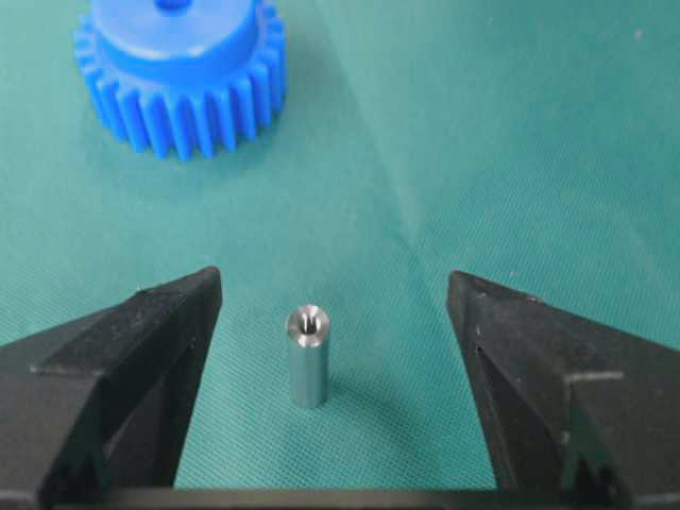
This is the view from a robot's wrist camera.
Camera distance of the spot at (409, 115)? About 28.4 centimeters.
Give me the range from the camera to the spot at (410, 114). About 28.4 centimeters.
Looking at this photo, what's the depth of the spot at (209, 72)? 24.8 centimeters.
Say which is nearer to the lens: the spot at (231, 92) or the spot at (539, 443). The spot at (539, 443) is closer.
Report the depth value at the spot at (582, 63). 30.4 centimeters from the camera.
